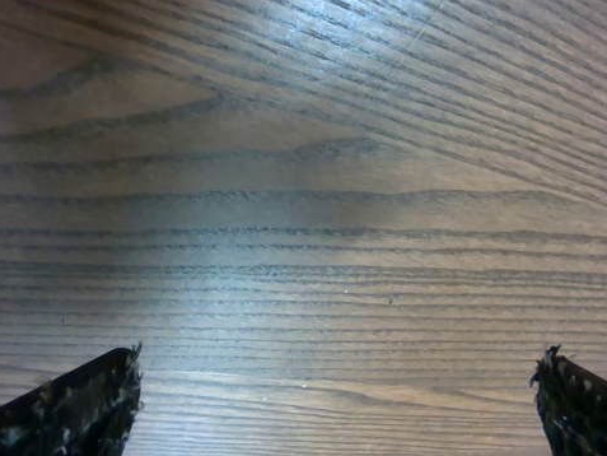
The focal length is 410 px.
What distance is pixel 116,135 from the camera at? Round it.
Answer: roughly 13 centimetres
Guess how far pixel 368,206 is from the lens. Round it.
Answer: roughly 15 centimetres
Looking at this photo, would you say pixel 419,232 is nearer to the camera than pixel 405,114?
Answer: nope
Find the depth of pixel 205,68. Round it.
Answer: roughly 12 centimetres
